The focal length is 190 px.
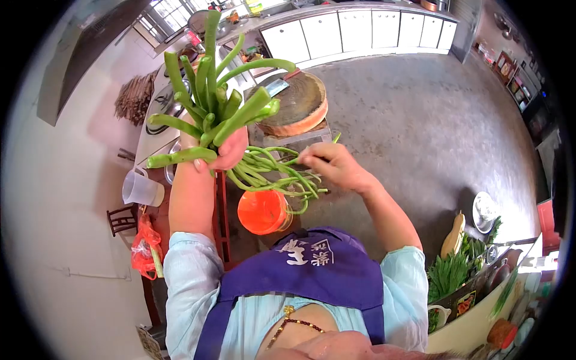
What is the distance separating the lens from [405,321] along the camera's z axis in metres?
0.147

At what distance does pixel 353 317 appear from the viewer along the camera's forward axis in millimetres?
181

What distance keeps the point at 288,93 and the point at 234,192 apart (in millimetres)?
1173

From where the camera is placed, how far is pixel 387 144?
4.485ft

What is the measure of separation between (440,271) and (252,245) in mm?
1444

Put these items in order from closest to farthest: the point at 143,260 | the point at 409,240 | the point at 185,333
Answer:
the point at 185,333 → the point at 409,240 → the point at 143,260

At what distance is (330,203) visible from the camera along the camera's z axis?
4.546 ft

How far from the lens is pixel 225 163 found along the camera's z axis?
0.614 ft

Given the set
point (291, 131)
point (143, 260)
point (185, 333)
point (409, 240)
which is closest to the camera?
point (185, 333)

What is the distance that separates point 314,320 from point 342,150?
0.874ft

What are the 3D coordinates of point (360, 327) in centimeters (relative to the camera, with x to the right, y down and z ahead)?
(9.2, 16.8, 16.5)

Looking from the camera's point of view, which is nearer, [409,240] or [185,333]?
[185,333]

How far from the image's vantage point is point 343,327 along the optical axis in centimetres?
17.1

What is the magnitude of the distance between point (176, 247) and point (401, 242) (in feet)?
1.345

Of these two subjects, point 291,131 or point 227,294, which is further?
point 291,131

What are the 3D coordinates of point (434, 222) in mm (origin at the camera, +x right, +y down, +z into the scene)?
(1154, 247, 1067)

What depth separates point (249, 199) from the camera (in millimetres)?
1202

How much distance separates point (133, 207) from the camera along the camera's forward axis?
5.291 ft

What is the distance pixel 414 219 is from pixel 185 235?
4.660 feet

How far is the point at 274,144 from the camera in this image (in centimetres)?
88.3

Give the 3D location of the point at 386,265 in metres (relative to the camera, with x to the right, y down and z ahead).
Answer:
(0.207, 0.152, 0.315)

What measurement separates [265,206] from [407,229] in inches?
40.96

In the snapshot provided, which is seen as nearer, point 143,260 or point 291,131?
point 291,131
